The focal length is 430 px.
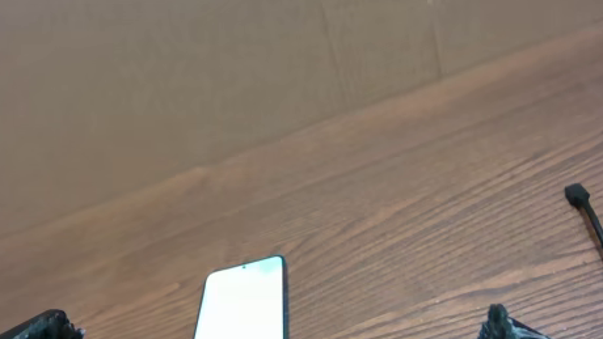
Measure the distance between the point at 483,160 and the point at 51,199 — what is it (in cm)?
58.3

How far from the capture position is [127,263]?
0.46 m

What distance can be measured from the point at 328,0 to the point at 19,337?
1.868 feet

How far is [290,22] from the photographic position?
0.58m

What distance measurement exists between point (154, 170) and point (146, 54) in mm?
168

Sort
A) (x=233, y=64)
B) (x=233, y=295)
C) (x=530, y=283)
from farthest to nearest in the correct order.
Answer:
(x=233, y=64)
(x=233, y=295)
(x=530, y=283)

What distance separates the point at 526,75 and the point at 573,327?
0.40 m

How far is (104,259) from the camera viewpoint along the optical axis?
0.48 metres

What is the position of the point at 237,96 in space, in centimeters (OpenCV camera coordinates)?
(-9.1, -10.3, 60.3)

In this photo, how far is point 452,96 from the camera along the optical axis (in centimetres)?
58.1

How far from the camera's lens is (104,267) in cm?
46.4

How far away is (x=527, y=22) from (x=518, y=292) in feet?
1.62

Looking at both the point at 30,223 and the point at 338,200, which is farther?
the point at 30,223

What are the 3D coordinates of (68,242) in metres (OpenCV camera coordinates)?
(-0.308, 0.097, 0.544)

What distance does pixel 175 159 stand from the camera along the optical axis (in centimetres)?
62.2

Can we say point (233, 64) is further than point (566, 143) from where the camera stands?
Yes

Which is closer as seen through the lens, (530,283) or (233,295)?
(530,283)

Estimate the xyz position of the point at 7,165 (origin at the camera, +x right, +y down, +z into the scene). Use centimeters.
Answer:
(-41.8, -0.6, 58.1)

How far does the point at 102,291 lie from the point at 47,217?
27.0cm

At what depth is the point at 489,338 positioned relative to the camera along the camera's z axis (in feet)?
0.32

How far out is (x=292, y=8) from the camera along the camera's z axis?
0.57m

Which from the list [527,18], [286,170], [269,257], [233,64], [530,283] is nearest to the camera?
[530,283]

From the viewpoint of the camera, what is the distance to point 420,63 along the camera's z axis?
2.078 ft
